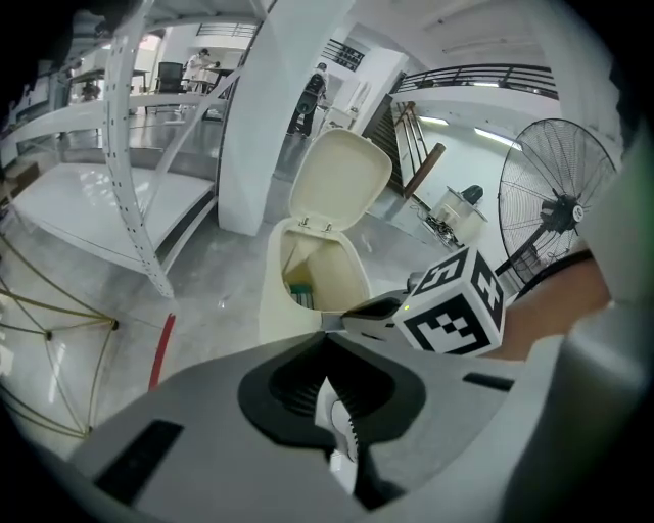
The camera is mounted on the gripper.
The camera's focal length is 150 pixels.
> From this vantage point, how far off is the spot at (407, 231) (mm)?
roughly 1161 millimeters
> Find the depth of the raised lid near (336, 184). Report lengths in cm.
roughly 31.7 centimeters
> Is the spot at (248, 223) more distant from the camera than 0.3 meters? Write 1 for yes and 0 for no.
1
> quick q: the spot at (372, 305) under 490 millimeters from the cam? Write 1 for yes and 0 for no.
1
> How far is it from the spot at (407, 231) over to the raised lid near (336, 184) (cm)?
roughly 106.7 centimeters
